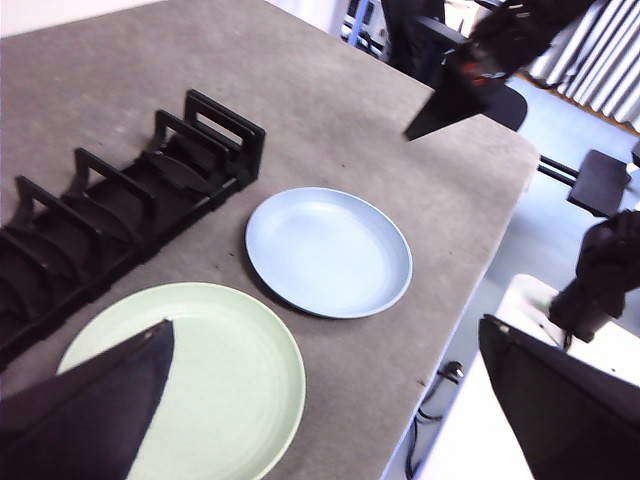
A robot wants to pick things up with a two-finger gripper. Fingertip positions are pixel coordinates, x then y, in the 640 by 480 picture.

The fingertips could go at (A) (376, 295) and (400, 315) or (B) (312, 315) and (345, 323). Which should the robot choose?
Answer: A

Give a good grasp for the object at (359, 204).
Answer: [[375, 282], [409, 319]]

